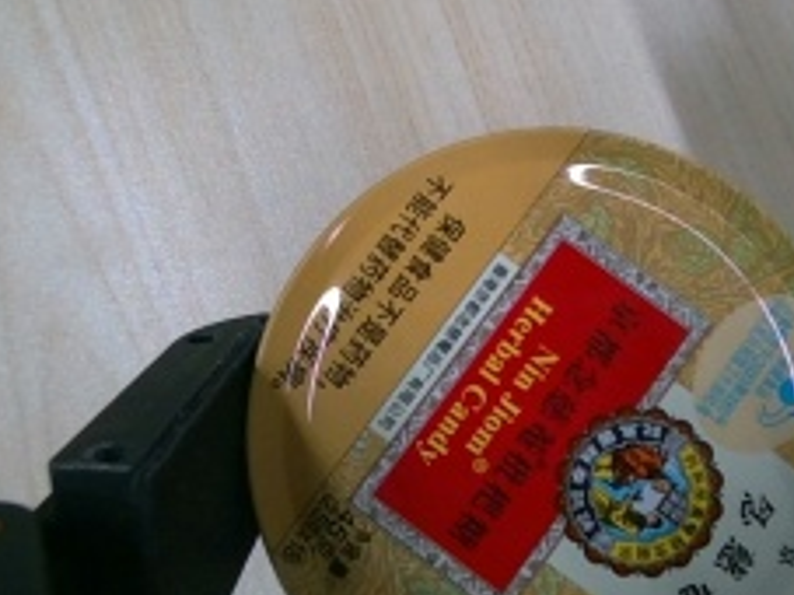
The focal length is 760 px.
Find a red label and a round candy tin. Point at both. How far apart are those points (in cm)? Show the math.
Red label: pixel (568, 365), depth ≈ 7.4 cm
Round candy tin: pixel (557, 432), depth ≈ 7.4 cm
Offset across the image ≈ 0.6 cm
Depth offset = 7.4 - 7.4 = 0.0 cm
Total distance = √(offset across the image² + depth offset²) = √(0.6² + 0.0²) = 0.6 cm
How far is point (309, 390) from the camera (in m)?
0.074
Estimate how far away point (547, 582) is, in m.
0.072
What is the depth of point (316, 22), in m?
0.133
